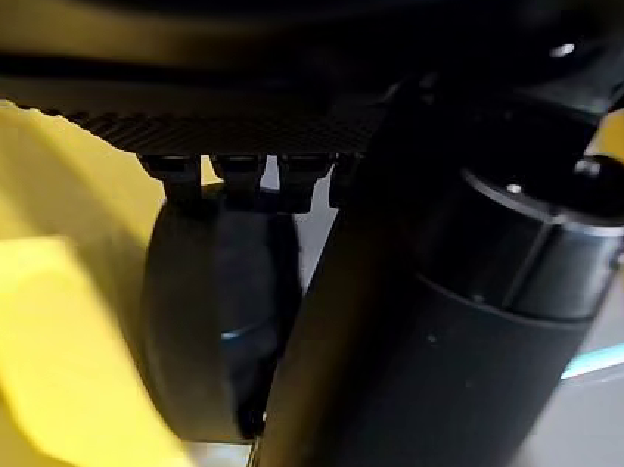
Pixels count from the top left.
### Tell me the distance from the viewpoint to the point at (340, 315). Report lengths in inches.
2.5 inches

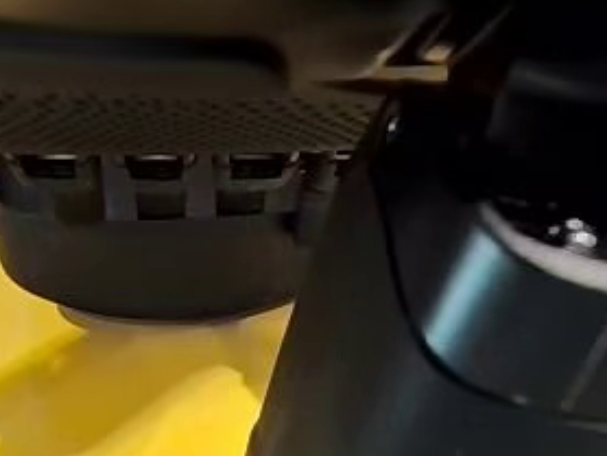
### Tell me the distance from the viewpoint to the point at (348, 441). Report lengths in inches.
2.4 inches

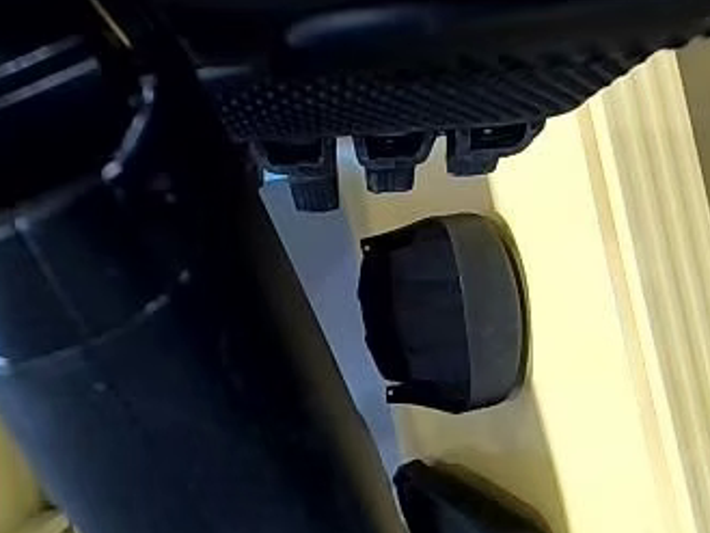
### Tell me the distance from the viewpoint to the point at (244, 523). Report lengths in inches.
2.7 inches

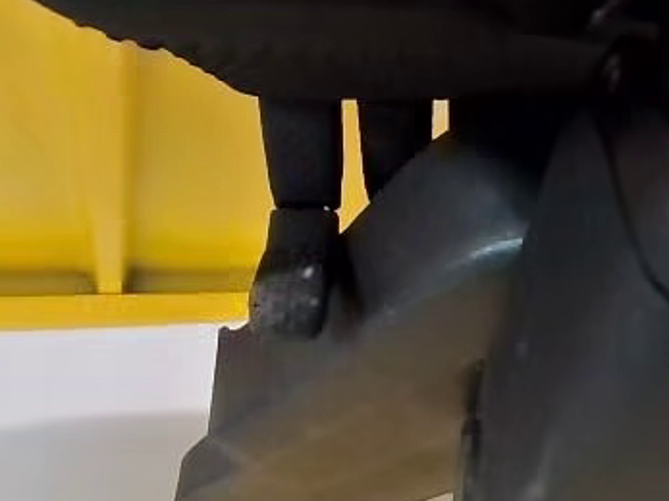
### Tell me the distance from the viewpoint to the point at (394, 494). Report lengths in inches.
5.7 inches

